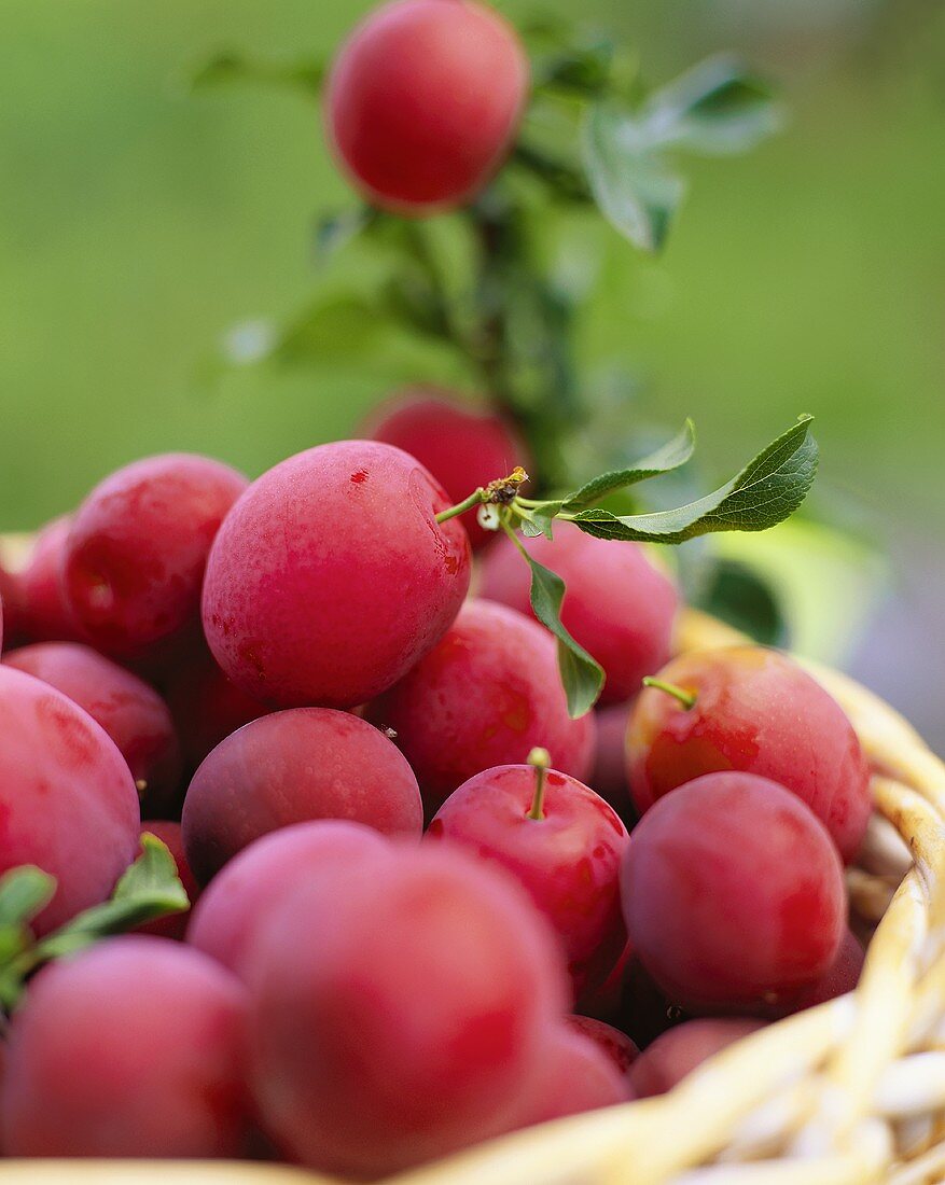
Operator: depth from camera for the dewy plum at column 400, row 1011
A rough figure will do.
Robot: 19 centimetres.
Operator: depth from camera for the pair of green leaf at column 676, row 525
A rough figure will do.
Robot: 24 centimetres.
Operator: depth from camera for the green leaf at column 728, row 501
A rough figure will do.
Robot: 24 centimetres.
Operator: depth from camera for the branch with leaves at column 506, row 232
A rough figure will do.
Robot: 40 centimetres.
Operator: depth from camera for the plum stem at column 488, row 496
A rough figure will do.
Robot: 24 centimetres.
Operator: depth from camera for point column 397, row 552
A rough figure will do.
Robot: 24 centimetres.
